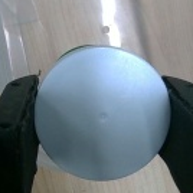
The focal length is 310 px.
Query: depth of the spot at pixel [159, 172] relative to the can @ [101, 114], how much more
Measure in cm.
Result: 17.9
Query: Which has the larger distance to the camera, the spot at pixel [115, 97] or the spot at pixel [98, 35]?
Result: spot at pixel [98, 35]
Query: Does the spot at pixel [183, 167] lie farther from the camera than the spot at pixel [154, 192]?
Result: Nope.
